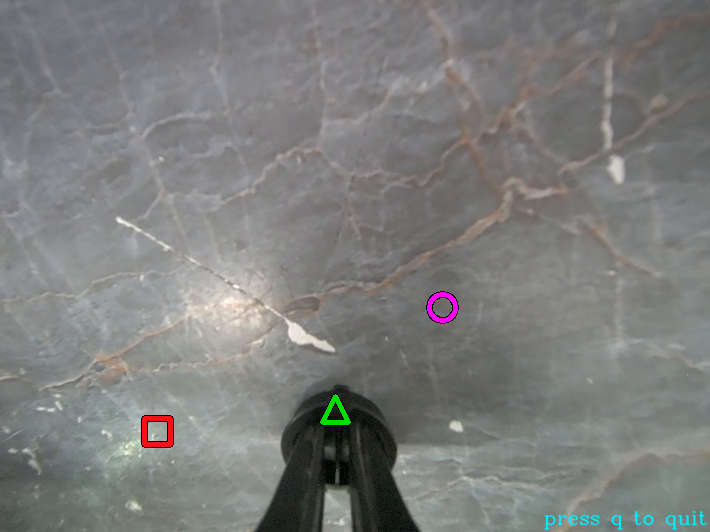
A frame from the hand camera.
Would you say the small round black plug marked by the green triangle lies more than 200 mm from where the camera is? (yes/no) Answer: No
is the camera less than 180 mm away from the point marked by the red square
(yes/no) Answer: Yes
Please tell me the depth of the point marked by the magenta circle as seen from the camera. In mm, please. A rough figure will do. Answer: 83 mm
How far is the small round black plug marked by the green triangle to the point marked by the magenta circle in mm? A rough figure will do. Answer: 43 mm
